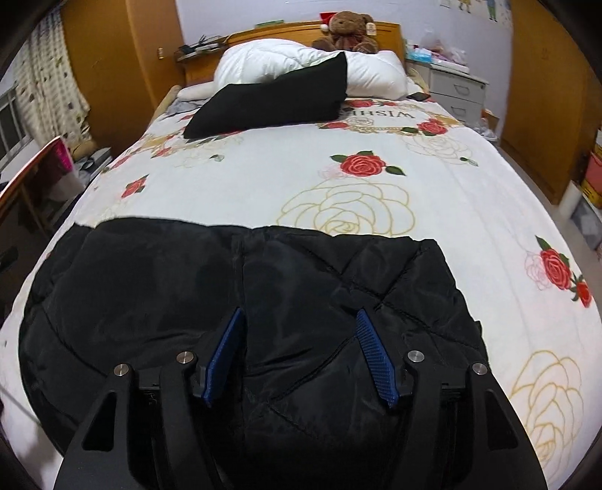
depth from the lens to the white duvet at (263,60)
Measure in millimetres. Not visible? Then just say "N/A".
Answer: Approx. 693 millimetres.
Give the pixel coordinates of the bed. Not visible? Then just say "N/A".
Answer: (432,196)
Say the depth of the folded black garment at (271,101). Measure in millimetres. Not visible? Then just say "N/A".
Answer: Approx. 561 millimetres.
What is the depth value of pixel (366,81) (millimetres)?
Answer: Approx. 690 millimetres.
